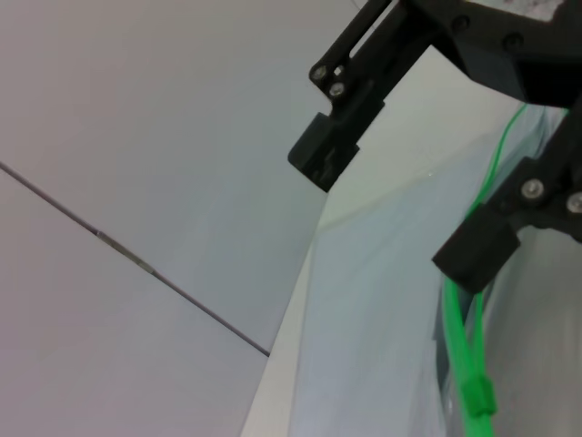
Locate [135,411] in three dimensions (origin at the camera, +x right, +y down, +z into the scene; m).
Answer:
(-0.097, 0.124, 0.363)

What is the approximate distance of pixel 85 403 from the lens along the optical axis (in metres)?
0.34

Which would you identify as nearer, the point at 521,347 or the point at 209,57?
the point at 521,347

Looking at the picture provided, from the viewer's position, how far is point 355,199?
0.51 meters

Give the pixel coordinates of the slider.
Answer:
(478, 395)

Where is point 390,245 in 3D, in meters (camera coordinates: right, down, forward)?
(0.082, 0.019, 0.431)

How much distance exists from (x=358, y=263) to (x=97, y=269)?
0.20 meters

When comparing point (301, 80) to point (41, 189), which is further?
point (301, 80)

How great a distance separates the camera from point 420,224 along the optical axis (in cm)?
42.1

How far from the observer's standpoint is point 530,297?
31.3 cm

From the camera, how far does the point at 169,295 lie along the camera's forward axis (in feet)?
1.29

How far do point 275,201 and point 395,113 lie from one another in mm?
165

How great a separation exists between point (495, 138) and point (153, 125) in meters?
0.26

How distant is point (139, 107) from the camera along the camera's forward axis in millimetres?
400

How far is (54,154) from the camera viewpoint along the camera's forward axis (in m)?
0.35

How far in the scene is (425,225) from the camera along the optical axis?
41.6 cm

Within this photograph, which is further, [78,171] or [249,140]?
[249,140]

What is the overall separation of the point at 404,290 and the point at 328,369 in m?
0.08
